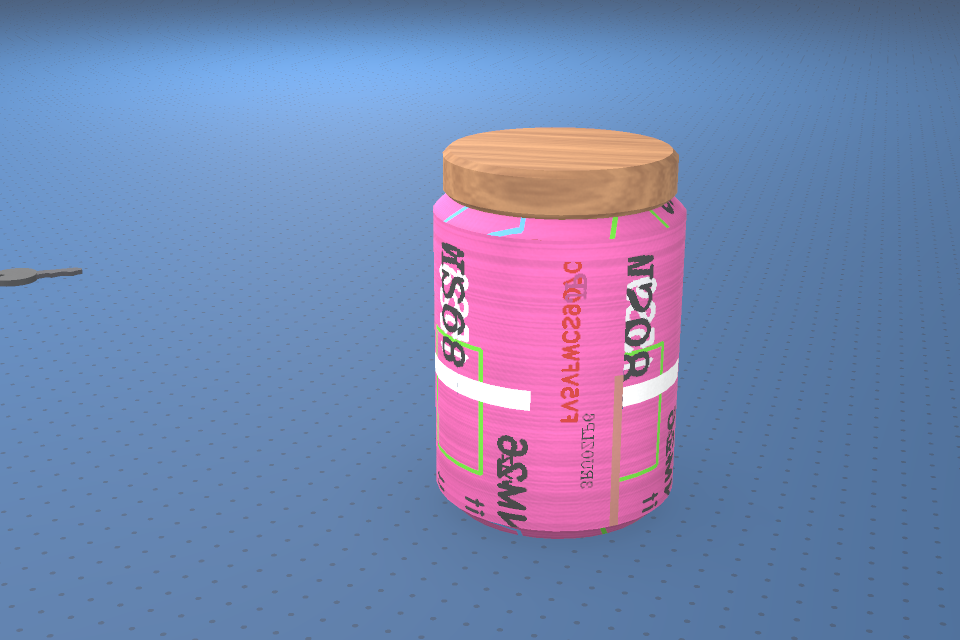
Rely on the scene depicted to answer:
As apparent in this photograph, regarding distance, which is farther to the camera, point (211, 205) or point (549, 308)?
point (211, 205)

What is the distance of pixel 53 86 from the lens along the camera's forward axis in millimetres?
1365

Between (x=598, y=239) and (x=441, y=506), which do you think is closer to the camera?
(x=598, y=239)

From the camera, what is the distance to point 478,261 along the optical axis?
38.8 cm

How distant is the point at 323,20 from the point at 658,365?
1742mm

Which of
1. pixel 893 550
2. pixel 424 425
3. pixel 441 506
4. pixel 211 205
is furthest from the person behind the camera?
pixel 211 205

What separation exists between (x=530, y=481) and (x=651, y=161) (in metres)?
0.11

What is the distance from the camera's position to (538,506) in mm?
405

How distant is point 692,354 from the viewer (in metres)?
0.58

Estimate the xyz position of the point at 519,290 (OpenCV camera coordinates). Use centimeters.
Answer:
(1.2, -0.9, 38.4)

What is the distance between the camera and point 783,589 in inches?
15.16

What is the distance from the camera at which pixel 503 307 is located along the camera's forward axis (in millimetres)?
388

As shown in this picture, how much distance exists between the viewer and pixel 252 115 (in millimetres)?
1190

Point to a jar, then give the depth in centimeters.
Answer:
[557,328], 38.5 centimeters

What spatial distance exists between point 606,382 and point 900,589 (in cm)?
10.8

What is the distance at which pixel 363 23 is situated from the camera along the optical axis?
199.9 cm

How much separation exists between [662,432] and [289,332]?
24.7cm

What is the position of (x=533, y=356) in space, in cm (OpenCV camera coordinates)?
(1.6, 1.1, 38.9)
